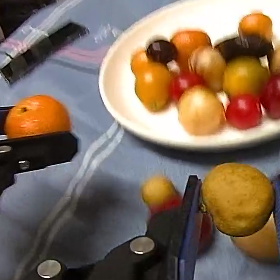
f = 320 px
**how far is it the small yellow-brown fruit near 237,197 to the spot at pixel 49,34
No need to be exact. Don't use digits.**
twenty inches

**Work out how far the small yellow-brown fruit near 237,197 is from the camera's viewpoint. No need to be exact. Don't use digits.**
four inches

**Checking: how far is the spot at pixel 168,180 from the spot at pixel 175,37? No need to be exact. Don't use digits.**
six inches

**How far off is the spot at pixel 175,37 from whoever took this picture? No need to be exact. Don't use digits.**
twelve inches

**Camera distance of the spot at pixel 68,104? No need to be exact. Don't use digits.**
fifteen inches

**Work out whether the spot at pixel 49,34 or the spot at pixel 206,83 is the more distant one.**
the spot at pixel 49,34

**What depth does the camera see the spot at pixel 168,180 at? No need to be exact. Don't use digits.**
nine inches

